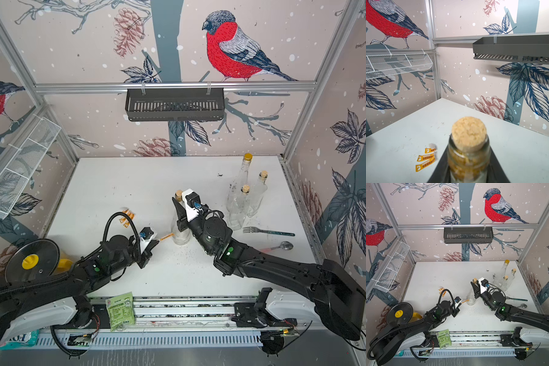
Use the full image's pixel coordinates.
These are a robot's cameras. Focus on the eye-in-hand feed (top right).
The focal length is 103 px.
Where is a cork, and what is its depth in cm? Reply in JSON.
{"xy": [468, 131], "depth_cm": 6.6}
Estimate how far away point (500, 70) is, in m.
0.577
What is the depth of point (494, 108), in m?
0.653
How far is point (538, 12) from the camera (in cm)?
42.5
